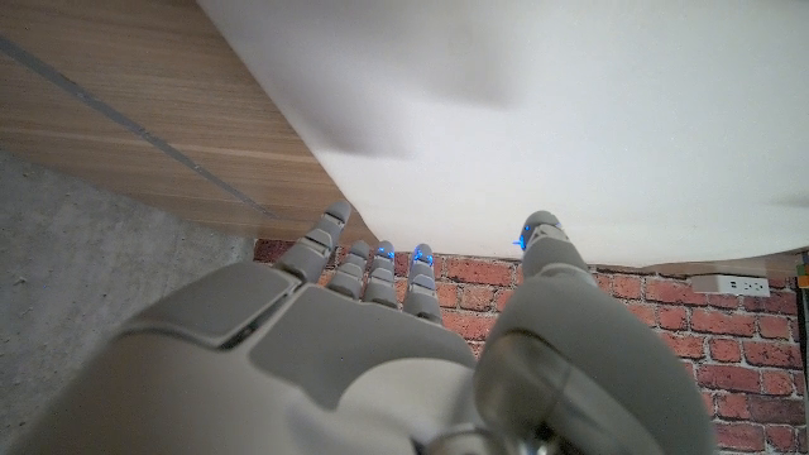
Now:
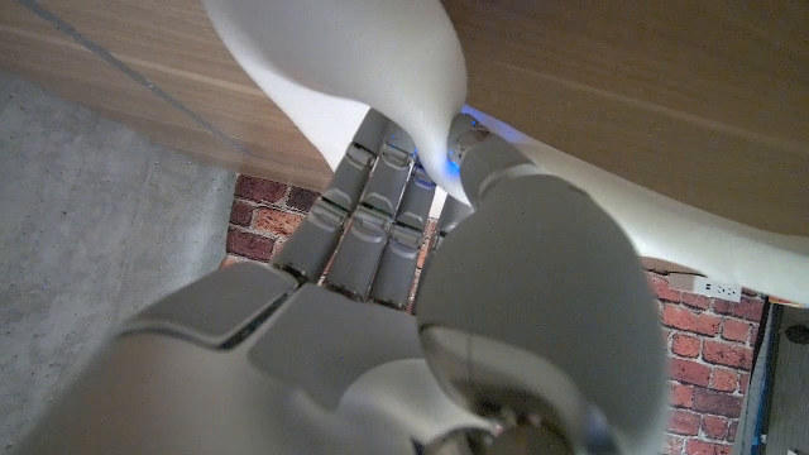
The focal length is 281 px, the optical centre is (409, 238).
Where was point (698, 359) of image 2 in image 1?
[742, 363]
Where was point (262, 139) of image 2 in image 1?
[288, 201]
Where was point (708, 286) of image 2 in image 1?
[733, 284]
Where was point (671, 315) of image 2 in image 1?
[701, 319]
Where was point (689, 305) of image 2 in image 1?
[718, 306]
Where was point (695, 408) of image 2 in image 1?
[754, 419]
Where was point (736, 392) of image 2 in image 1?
[794, 395]
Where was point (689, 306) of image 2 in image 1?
[718, 308]
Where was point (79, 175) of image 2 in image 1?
[118, 258]
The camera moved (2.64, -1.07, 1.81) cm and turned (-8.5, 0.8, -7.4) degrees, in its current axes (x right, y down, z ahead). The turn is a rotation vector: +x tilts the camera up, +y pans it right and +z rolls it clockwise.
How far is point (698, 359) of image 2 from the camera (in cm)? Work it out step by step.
Match in image 1: (742, 363)
Lens distortion: small, but non-square pixels can throw off triangulation
Depth by eye ≈ 82.8 cm
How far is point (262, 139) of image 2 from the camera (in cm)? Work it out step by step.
Match in image 1: (288, 201)
Lens distortion: small
Without the rotation = (288, 201) rotated by (8.5, -0.8, 7.4) degrees = (288, 141)
Shift in x = 288 − 262 = 26 px
Pixels from centre = 288 − 409 = -121 px
Depth = (focal length × move right − pixels from centre × move ahead) ÷ shift = (281 × 2.64 − (-121) × 1.81) ÷ 26 = (741.84 − (-219.01)) ÷ 26 = 960.85 ÷ 26 = 37.0 cm
